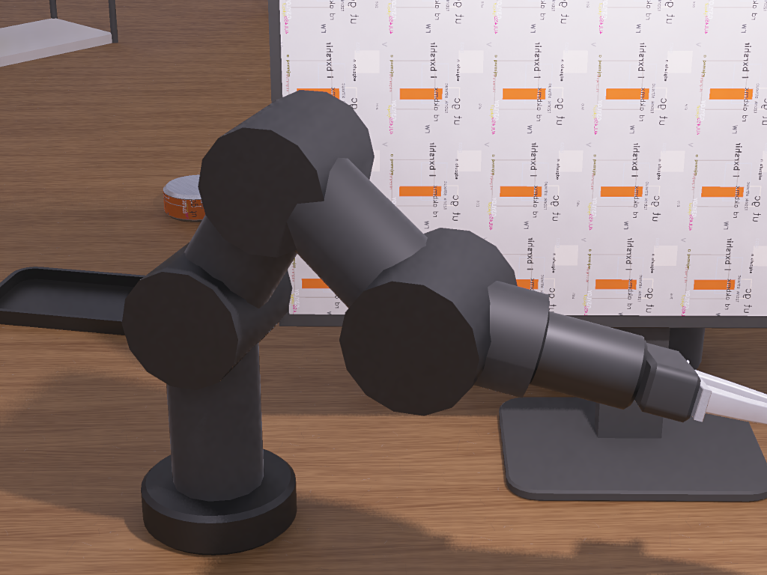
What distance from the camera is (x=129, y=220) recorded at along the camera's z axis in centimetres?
183.3

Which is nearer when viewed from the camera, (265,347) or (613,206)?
(613,206)

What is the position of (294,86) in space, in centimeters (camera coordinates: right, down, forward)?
(-6.9, -15.7, 117.1)

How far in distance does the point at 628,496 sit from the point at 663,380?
28.6cm

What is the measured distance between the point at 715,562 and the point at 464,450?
9.94 inches

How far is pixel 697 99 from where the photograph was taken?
1.169 metres

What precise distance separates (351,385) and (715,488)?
0.366 metres

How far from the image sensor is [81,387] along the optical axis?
1414 millimetres

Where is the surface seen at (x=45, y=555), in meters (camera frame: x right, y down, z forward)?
(-0.259, 0.206, 1.148)

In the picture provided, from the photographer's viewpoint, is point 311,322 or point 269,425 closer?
point 311,322

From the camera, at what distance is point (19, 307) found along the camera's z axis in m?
1.581

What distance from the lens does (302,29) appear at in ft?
3.783

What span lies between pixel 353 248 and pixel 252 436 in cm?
23.0

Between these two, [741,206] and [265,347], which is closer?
[741,206]

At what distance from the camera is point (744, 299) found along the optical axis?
4.048ft

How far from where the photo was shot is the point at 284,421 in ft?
4.428

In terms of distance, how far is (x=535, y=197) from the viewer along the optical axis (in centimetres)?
120.2
